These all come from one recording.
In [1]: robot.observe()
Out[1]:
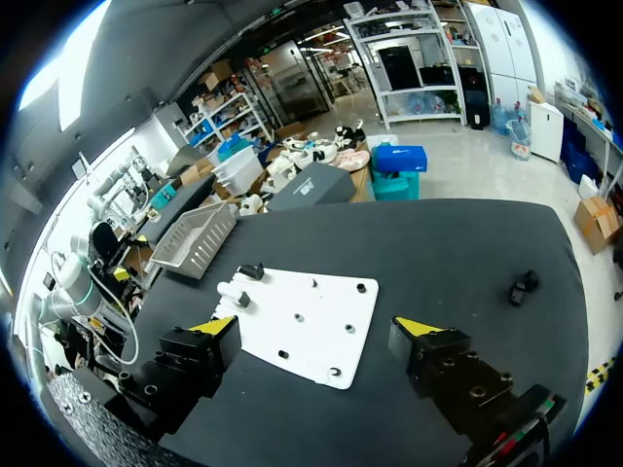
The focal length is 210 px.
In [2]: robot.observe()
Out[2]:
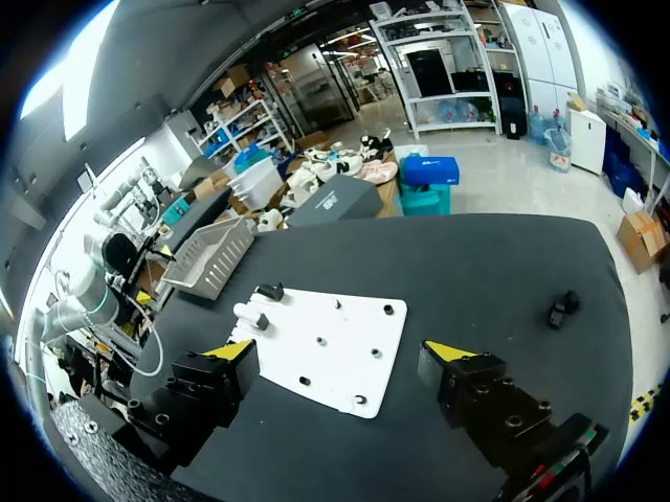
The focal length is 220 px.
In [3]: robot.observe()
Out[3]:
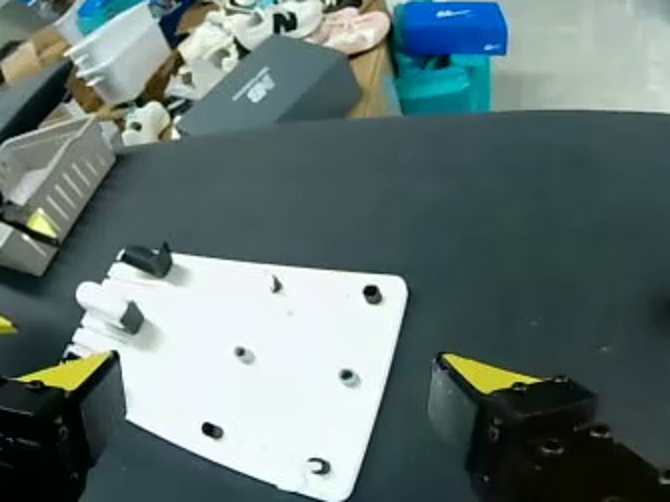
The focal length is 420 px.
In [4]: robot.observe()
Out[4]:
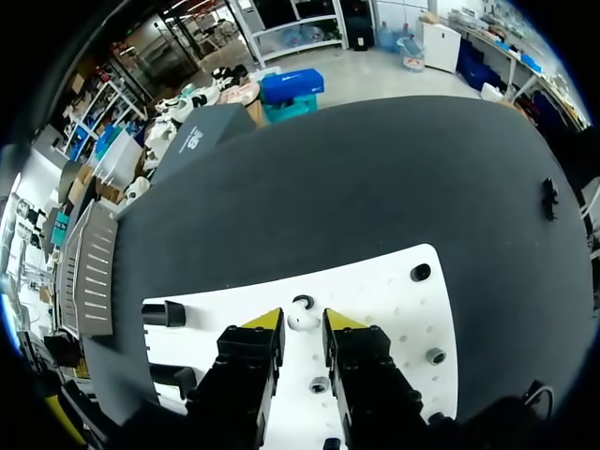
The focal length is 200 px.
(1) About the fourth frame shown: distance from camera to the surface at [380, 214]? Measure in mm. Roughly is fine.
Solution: approx. 146 mm
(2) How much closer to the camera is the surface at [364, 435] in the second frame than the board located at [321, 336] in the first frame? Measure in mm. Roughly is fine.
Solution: 67 mm
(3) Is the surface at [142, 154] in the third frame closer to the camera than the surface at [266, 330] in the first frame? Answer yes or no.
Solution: no
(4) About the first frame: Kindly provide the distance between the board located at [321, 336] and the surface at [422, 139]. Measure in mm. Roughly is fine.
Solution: approx. 2597 mm
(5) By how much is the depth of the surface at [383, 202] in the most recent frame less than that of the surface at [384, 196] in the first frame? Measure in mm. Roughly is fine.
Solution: 1005 mm
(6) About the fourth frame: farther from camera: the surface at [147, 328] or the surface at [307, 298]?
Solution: the surface at [147, 328]
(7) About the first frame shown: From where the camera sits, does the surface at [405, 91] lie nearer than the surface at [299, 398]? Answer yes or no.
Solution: no
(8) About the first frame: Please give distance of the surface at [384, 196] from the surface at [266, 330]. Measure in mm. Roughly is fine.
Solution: approx. 1073 mm
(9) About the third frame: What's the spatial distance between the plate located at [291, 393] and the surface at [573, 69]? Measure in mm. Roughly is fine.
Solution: approx. 1811 mm
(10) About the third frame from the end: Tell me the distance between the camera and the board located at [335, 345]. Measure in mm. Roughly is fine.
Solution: approx. 281 mm
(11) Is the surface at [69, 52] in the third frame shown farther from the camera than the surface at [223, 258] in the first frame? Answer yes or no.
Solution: yes
